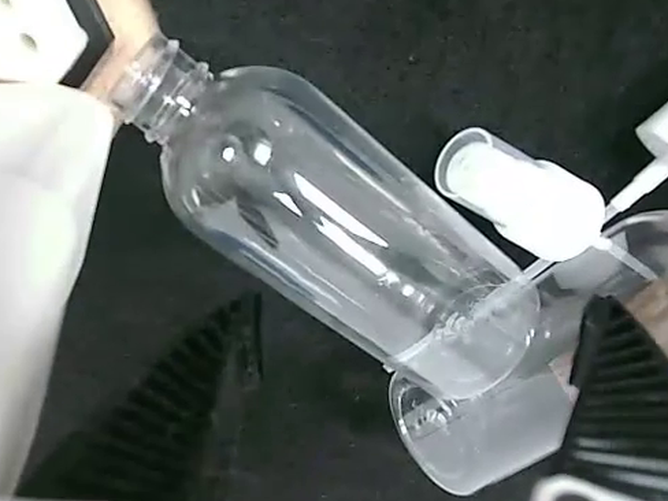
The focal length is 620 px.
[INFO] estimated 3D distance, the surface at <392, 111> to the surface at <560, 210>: 5 cm.
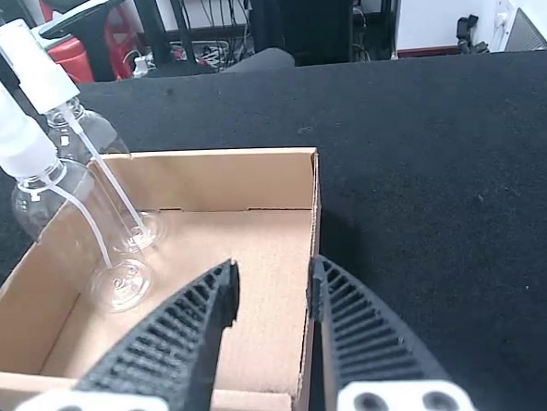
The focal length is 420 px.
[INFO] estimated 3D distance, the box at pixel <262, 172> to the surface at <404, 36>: 161 cm.
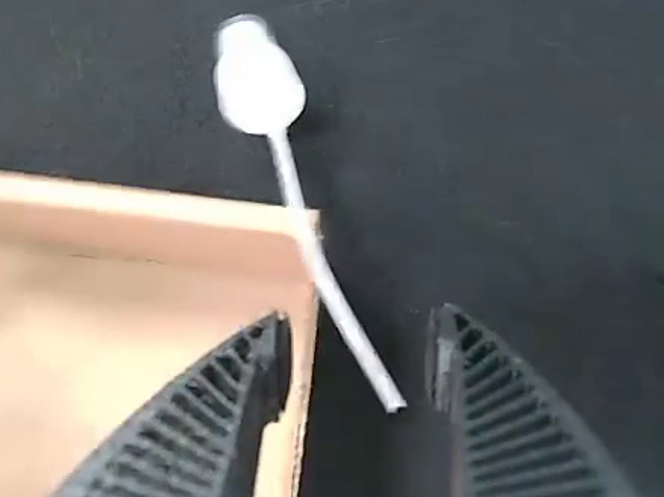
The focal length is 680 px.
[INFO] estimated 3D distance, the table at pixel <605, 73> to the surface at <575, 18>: 2 cm.
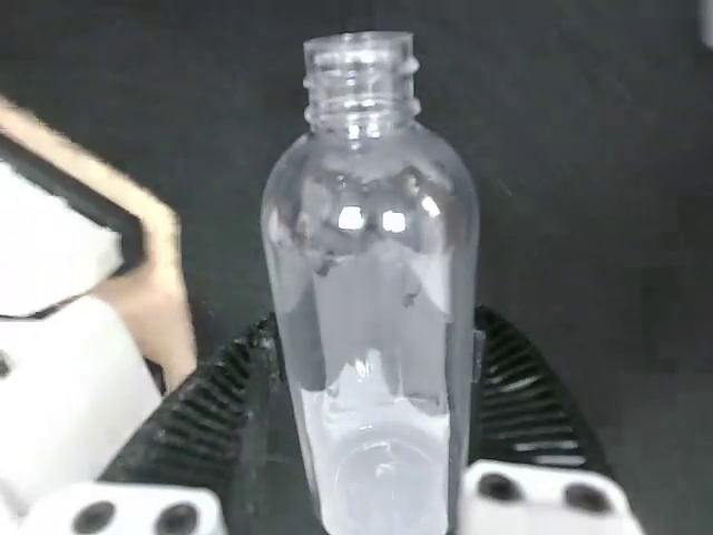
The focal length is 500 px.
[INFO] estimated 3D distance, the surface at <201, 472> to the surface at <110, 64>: 9 cm.
